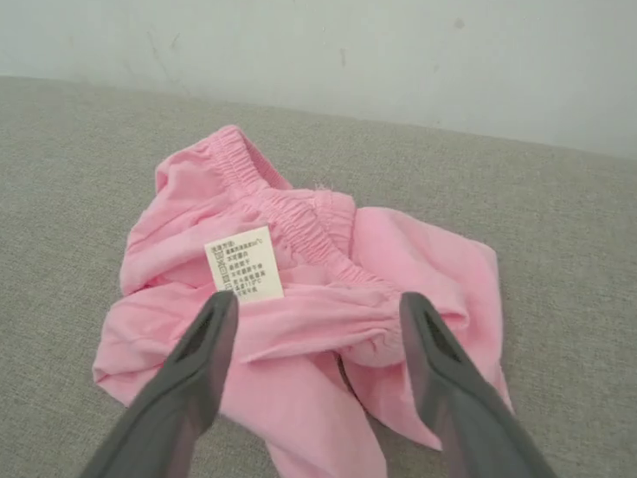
The garment @ column 305, row 320 has a depth from the camera of 0.150m.
As far as I can tell, the surface at column 317, row 95 is 0.560m from the camera.
Along the camera's viewing axis, the surface at column 469, row 48 is 0.458m out.
The distance from the surface at column 286, row 190 to the garment @ column 305, row 320 is 0.090m.
